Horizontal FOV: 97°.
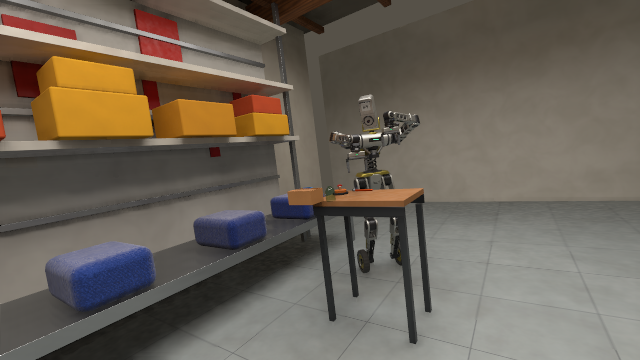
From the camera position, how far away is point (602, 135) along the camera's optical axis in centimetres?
392.8

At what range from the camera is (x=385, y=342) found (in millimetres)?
1642

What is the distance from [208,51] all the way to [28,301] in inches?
96.06

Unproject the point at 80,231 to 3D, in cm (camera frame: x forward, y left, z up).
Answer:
(204.0, 170.8, -36.7)

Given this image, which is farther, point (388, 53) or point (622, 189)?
point (388, 53)

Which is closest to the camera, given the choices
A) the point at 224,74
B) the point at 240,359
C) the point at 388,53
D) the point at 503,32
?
the point at 240,359

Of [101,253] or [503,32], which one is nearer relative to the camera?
[101,253]

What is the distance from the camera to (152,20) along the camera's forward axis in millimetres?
2496

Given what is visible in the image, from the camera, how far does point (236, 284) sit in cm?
268.6

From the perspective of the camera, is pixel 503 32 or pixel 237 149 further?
pixel 503 32

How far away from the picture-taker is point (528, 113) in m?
4.35

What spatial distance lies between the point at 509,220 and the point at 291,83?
3626mm

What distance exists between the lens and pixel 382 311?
77.00 inches

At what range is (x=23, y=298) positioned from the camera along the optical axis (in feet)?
5.53

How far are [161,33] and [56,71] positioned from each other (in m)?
1.20

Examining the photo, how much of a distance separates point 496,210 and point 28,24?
5248 millimetres

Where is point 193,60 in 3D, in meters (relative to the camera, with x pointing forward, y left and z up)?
(2.832, 1.252, 1.183)

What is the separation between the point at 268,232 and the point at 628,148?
15.801 feet

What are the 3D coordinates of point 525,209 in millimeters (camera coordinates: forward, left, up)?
(4056, -2914, -418)

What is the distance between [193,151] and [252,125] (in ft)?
2.08

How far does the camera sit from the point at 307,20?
13.640 feet

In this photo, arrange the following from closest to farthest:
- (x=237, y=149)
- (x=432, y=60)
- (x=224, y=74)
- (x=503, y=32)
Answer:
(x=224, y=74), (x=237, y=149), (x=503, y=32), (x=432, y=60)

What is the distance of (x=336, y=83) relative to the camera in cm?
609.4
